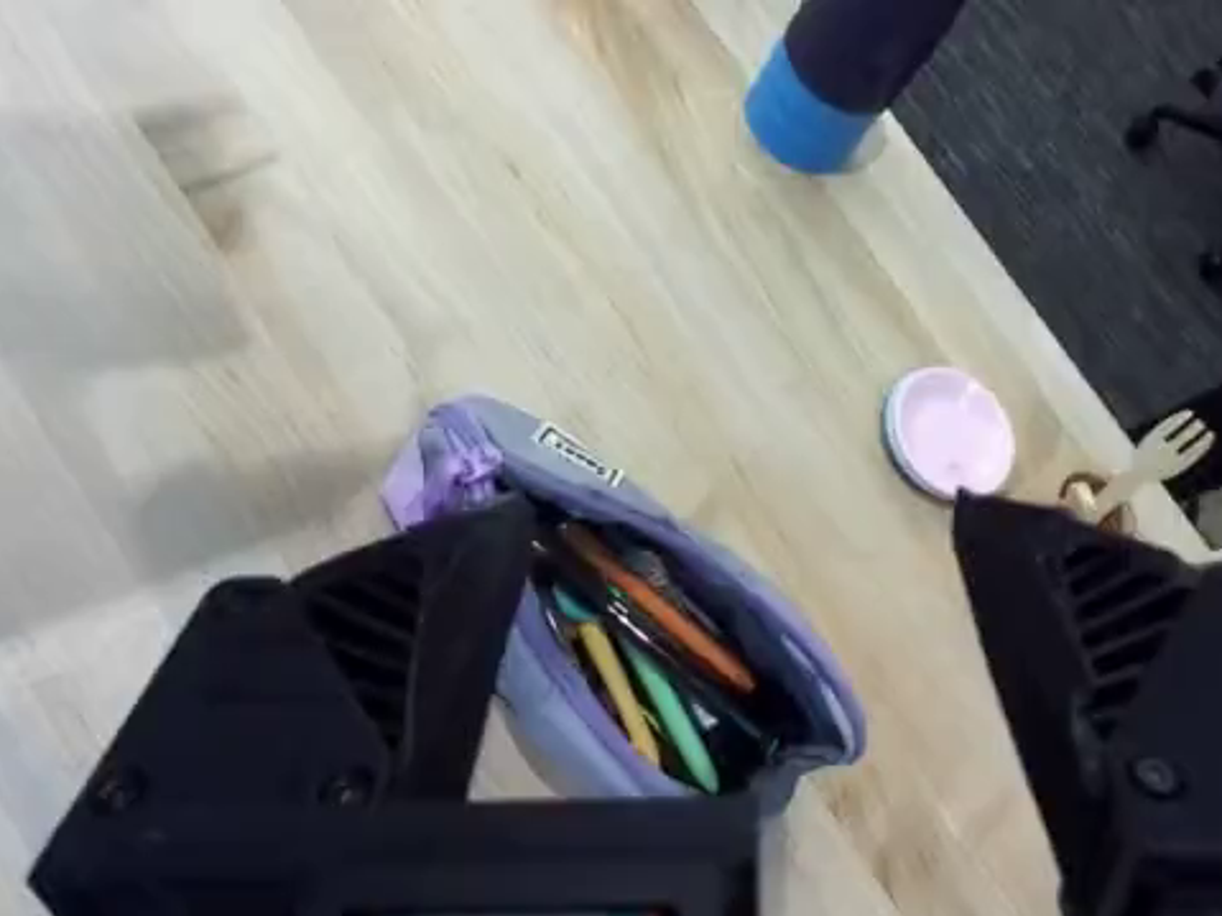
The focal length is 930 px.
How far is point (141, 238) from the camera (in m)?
0.404
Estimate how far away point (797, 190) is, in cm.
56.3
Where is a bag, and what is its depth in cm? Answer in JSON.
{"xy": [483, 447], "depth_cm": 33.5}
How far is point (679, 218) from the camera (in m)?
0.521
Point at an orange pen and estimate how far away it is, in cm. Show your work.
Pixel: (687, 634)
Edges: (561, 527), (752, 688)
Size in pixels = √((752 − 561)² + (688 − 527)²) = 250 px
Real size ≈ 11.0 cm
Depth = focal length × real size / size in pixels = 930 × 11.0 / 250 = 40.9 cm
